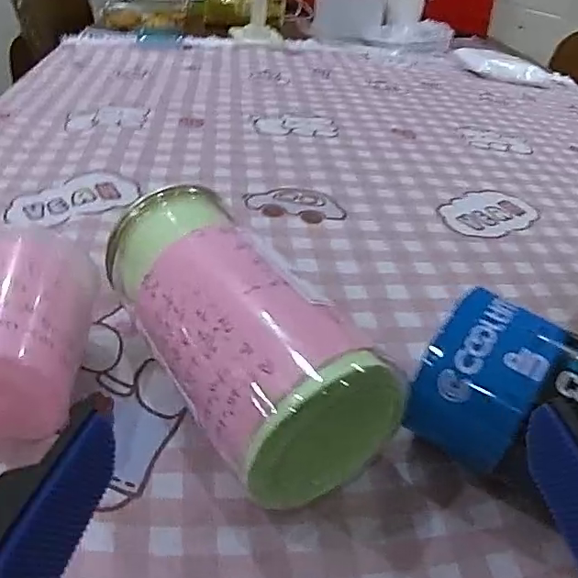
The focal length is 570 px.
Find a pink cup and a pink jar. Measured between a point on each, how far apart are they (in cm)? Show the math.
Pink cup: pixel (10, 331), depth ≈ 17.7 cm
Pink jar: pixel (259, 349), depth ≈ 17.4 cm
Offset across the image ≈ 9.0 cm
Depth offset = 17.7 − 17.4 = 0.3 cm
Distance = √(offset across the image² + depth offset²) = √(9.0² + 0.3²) = 9.0 cm
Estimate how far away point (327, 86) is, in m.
0.638
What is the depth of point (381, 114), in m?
0.577
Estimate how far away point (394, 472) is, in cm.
21.2
